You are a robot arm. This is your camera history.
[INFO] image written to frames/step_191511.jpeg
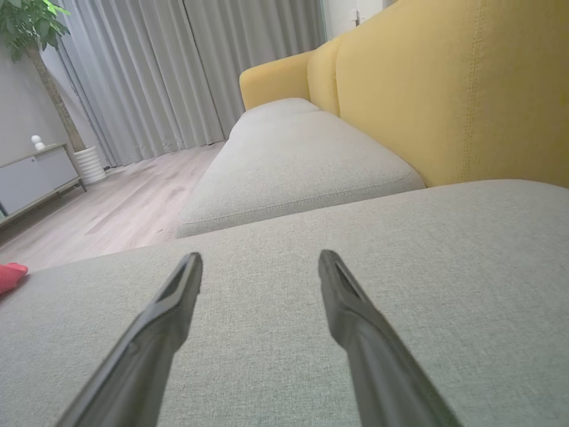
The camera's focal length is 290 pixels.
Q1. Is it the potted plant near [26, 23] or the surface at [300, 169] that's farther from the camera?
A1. I think the potted plant near [26, 23].

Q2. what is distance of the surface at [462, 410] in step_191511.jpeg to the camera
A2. Roughly 0.16 meters from the viewpoint.

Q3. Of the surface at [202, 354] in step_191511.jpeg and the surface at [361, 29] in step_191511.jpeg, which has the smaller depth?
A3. The surface at [202, 354] in step_191511.jpeg is the nearer one.

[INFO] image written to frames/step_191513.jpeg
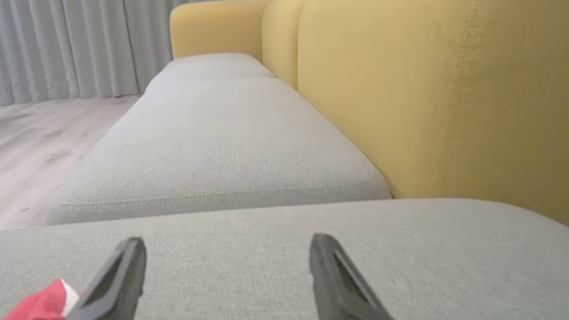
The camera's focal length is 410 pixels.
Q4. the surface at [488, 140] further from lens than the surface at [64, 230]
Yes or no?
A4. yes

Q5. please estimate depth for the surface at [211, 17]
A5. The depth is 2.73 meters.

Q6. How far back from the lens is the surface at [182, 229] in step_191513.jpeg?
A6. Somewhere near 0.41 meters.

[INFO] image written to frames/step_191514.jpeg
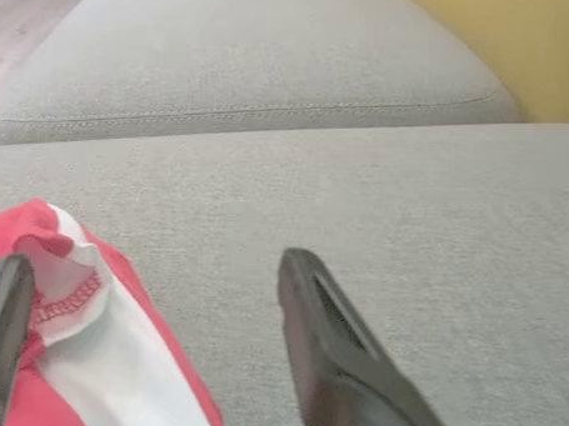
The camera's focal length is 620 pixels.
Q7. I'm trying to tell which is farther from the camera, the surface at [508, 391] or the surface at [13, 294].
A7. The surface at [508, 391] is more distant.

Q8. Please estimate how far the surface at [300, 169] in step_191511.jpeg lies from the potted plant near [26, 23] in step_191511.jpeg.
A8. Somewhere around 3.36 meters.

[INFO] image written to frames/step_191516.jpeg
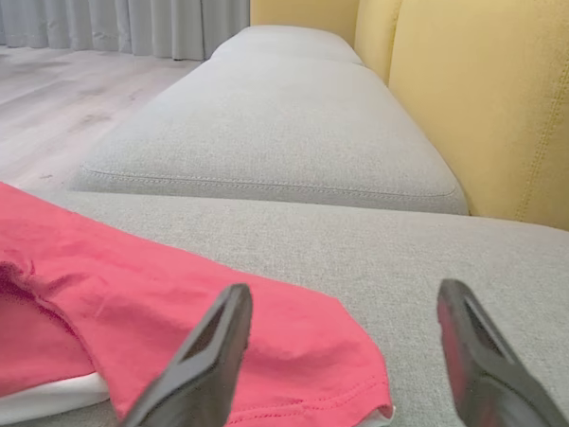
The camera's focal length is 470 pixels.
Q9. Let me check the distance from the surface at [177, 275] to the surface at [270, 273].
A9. About 0.08 meters.

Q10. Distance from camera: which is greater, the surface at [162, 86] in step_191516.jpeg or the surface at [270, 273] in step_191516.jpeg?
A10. It would be the surface at [162, 86] in step_191516.jpeg.

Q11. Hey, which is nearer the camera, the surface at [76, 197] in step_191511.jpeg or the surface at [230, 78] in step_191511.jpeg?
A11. The surface at [76, 197] in step_191511.jpeg is nearer.

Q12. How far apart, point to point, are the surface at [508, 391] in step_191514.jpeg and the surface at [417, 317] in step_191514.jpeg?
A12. About 0.04 meters, straight-line.

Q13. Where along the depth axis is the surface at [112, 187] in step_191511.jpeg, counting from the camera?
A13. Depth: 2.71 meters.

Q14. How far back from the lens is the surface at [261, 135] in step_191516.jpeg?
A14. Approximately 0.71 meters.

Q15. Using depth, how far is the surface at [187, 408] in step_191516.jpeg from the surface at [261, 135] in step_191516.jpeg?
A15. It comes to 0.65 meters.

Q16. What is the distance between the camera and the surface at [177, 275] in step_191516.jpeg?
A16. Looks like 0.26 meters.

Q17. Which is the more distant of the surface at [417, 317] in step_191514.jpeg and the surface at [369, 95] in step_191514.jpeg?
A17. The surface at [369, 95] in step_191514.jpeg is the farther one.

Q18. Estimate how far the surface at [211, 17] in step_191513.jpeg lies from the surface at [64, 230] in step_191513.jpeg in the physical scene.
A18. Roughly 2.52 meters in a straight line.

